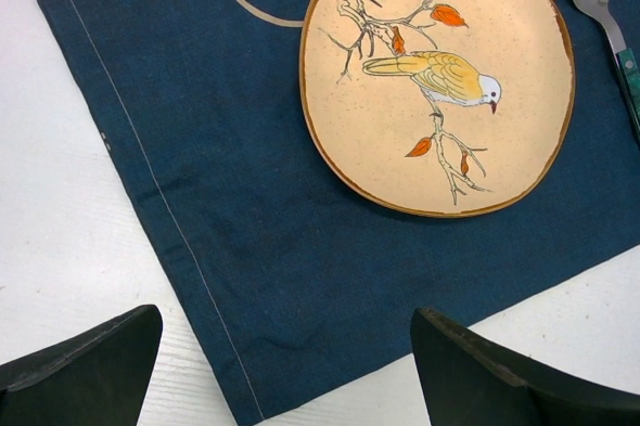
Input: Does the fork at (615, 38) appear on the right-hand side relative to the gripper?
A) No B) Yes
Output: B)
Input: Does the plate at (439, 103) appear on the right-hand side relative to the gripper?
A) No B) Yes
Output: B)
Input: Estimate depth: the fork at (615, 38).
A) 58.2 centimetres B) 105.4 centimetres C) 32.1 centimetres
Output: C)
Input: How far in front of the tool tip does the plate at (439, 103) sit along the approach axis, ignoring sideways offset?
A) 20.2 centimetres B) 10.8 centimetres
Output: A)
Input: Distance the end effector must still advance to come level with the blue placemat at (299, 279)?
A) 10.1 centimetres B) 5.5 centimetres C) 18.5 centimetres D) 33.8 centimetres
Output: A)
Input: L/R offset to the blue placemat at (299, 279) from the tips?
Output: right: 0.4 centimetres
